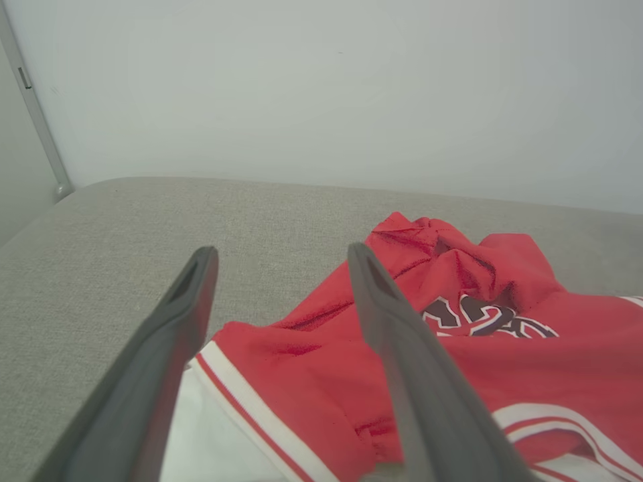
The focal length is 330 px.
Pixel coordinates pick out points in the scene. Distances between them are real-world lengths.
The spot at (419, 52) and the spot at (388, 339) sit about 0.562m from each other.
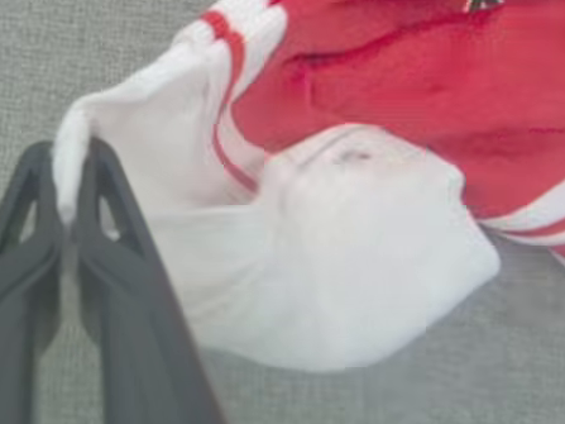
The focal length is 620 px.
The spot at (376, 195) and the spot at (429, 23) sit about 0.069m from each other.
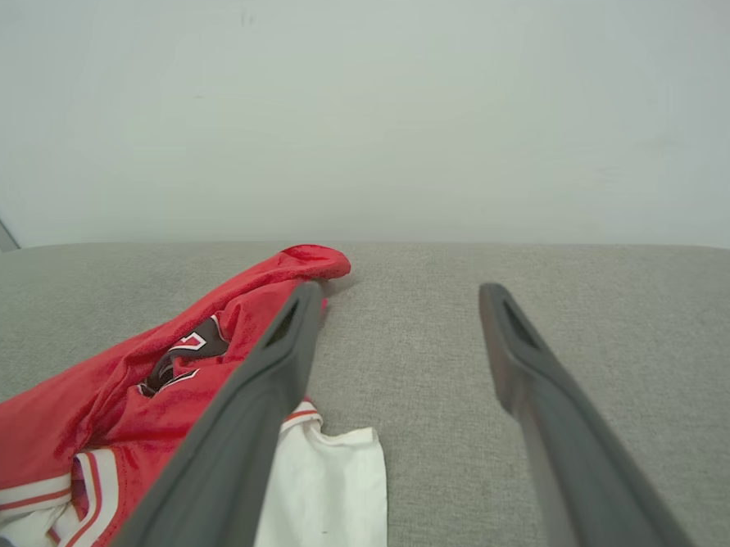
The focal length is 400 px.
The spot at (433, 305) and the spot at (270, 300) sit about 0.144m from each other.
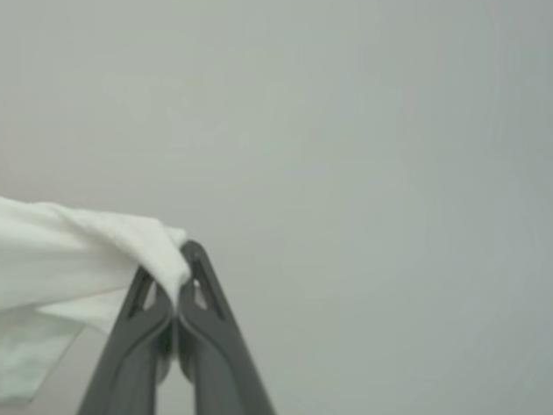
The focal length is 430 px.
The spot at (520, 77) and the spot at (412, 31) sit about 0.105m from each other.
